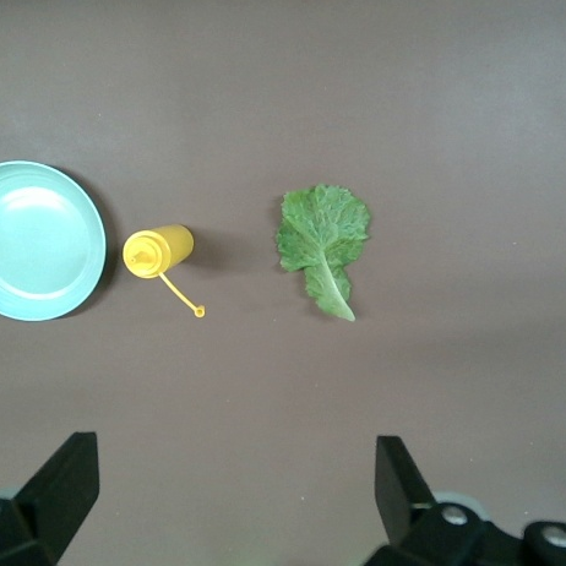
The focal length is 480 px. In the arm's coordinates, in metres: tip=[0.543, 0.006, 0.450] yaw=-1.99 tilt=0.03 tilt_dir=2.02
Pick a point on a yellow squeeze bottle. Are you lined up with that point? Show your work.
Yellow squeeze bottle: at (153, 250)
Where the gripper would land: (268, 270)
Offset right in the picture ≈ -0.106 m
Offset up in the picture ≈ 0.042 m
Picture right, in the arm's axes = (cos(yaw), sin(yaw)) = (cos(-1.99), sin(-1.99)) = (-0.407, -0.913)
Picture up, in the arm's axes = (-sin(yaw), cos(yaw)) = (0.913, -0.407)
Move = offset right · picture right + offset up · picture up = -0.106 · (-0.407, -0.913) + 0.042 · (0.913, -0.407) = (0.081, 0.080) m
Target = tip + move = (0.543, 0.006) + (0.081, 0.080) = (0.624, 0.086) m
Distance to move = √(0.081² + 0.080²) = 0.114 m
Lined up (within 0.02 m)? 0.114 ≥ 0.02, so no
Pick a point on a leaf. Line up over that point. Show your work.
Leaf: at (322, 232)
Where the gripper would land: (268, 270)
Offset right in the picture ≈ 0.068 m
Offset up in the picture ≈ 0.051 m
Picture right, in the arm's axes = (cos(yaw), sin(yaw)) = (cos(-1.99), sin(-1.99)) = (-0.407, -0.913)
Picture up, in the arm's axes = (-sin(yaw), cos(yaw)) = (0.913, -0.407)
Move = offset right · picture right + offset up · picture up = 0.068 · (-0.407, -0.913) + 0.051 · (0.913, -0.407) = (0.019, -0.083) m
Target = tip + move = (0.543, 0.006) + (0.019, -0.083) = (0.562, -0.077) m
Distance to move = √(0.019² + (-0.083)²) = 0.085 m
Lined up before the move (within 0.02 m)? 0.085 ≥ 0.02, so no
